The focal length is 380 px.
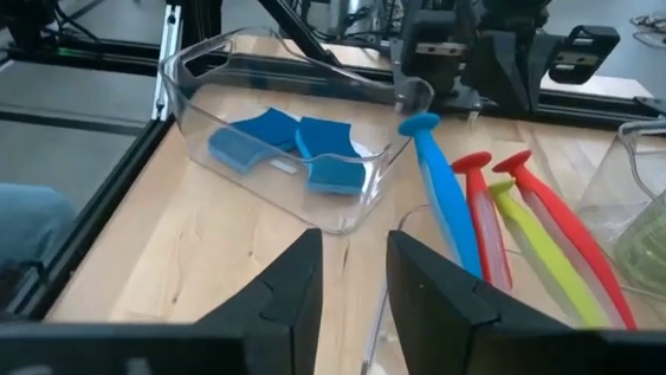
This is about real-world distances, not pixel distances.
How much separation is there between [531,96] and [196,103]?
1.341ft

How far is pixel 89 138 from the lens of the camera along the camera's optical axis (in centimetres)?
170.1

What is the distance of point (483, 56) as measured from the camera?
1.144 feet

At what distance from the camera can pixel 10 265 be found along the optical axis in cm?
27.4

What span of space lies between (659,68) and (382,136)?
377.6cm

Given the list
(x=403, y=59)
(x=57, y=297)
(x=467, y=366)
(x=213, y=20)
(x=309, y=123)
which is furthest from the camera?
(x=213, y=20)

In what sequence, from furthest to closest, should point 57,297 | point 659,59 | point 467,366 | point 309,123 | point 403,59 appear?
1. point 659,59
2. point 309,123
3. point 403,59
4. point 57,297
5. point 467,366

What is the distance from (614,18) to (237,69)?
459.8 centimetres

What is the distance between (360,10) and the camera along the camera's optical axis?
2634 mm

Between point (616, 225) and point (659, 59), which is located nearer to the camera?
point (616, 225)

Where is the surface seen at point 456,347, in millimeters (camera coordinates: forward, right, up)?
(65, 21, -27)

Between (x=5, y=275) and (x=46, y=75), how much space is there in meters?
2.36

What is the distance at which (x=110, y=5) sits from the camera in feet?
9.35

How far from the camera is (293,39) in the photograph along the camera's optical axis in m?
0.51

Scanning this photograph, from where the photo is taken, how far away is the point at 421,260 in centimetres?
8.4

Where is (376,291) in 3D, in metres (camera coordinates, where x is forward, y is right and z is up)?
(0.338, 0.038, -0.091)

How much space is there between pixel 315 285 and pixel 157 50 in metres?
0.62

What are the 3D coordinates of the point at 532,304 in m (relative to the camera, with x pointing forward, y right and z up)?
(0.345, 0.177, -0.104)

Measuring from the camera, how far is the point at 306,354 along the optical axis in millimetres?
77

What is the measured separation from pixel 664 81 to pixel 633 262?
11.656 feet

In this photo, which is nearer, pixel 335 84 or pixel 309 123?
pixel 309 123

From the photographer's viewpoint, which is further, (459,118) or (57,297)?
(459,118)

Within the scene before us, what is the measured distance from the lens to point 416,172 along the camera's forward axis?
462 mm
